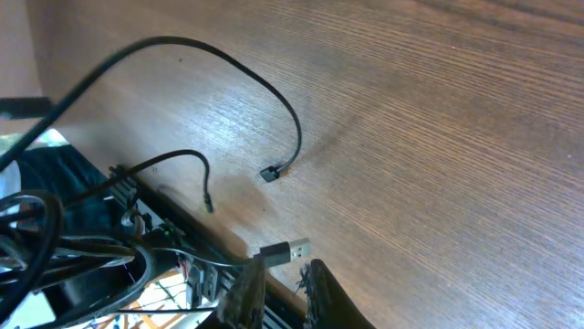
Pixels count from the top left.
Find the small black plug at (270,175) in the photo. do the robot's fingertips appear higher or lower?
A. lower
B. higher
A

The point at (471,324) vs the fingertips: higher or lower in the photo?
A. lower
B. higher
A

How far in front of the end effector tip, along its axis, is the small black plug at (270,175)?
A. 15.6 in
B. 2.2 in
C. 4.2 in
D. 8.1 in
D

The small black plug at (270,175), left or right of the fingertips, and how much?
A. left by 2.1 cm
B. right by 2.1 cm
A

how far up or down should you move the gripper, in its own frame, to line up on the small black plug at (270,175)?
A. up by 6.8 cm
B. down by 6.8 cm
B

